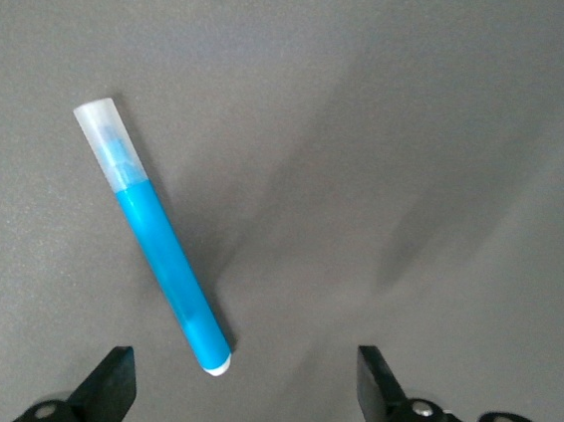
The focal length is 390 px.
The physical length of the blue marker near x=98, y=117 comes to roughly 5 inches.
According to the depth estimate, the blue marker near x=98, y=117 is 6 inches from the camera.
